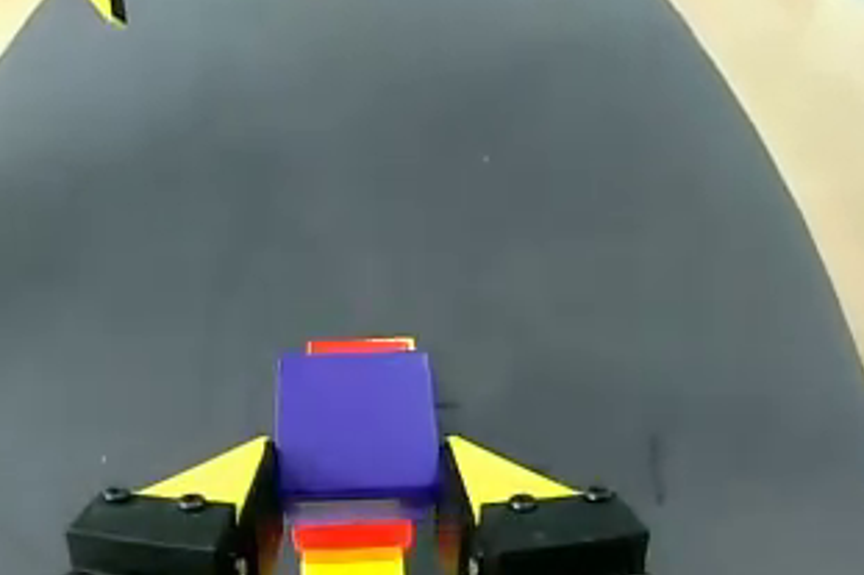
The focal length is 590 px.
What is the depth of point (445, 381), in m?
0.285
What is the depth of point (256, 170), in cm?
36.9
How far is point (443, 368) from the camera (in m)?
0.290
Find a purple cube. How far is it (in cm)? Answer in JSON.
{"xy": [354, 423], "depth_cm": 10.2}
